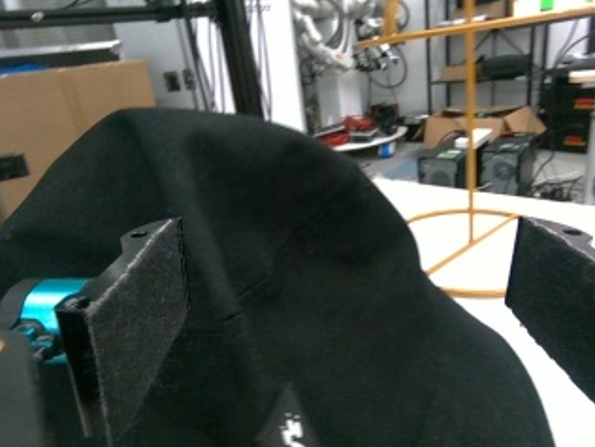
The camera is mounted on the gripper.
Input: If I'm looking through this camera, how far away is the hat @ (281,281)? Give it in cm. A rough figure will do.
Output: 16 centimetres
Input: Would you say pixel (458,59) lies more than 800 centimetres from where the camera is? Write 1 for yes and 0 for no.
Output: 0
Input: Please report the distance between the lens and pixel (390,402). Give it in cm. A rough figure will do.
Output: 16 centimetres
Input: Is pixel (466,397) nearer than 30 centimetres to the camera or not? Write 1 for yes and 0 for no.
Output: 1
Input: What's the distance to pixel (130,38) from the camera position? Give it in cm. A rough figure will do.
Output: 217 centimetres
